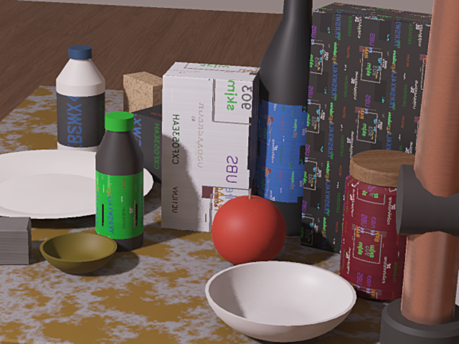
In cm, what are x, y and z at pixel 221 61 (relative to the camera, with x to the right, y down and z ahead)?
(-3.2, -46.6, 474.8)

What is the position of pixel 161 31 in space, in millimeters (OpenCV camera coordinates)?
(-317, -660, 5288)

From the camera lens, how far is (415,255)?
3.155ft

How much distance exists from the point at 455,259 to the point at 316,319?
6.03 inches

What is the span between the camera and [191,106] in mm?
1209

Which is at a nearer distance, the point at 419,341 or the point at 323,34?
the point at 419,341

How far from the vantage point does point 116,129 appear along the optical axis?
1160mm

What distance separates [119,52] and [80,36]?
1.213ft

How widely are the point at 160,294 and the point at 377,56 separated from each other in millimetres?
318

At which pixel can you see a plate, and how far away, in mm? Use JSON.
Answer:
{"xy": [50, 183], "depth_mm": 1377}

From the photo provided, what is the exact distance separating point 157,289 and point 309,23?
0.327 meters

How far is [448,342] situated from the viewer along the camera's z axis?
0.963 m

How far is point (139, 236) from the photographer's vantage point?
120.1 centimetres

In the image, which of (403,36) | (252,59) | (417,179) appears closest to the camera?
(417,179)

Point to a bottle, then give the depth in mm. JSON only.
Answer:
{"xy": [120, 183], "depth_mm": 1168}

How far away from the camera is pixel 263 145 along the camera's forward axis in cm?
123.2

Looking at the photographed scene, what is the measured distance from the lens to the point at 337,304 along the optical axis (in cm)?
104.8

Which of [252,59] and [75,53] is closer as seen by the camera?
[75,53]

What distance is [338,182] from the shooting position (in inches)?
46.53
